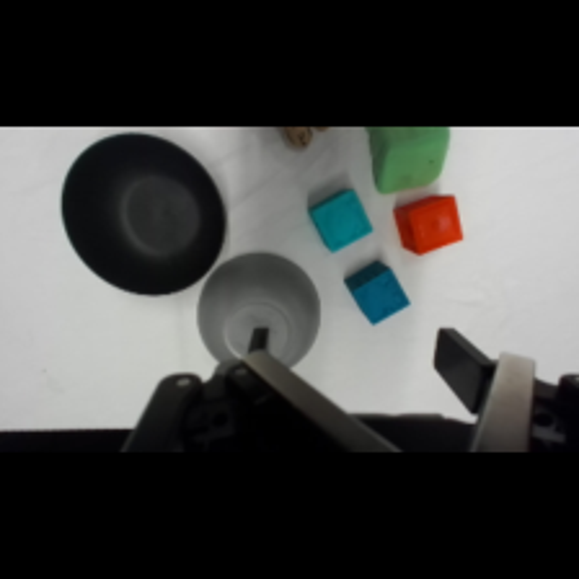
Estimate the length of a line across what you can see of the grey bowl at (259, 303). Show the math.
Real span: about 15.6 cm
Edge pixels: (200, 304), (319, 312)
Span in the image = sqrt((319 - 200)^2 + (312 - 304)^2) = 119 px
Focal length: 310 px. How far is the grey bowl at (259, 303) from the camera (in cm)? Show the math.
Distance from the camera = focal length * real span / span in the image = 310 * 15.6 / 119 = 40.6 cm
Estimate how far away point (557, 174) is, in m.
0.419
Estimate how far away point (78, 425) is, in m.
0.479
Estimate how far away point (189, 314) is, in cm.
44.2
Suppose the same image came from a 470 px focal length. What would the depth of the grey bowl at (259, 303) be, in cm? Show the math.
Distance from the camera = focal length * real span / span in the image = 470 * 15.6 / 119 = 61.6 cm
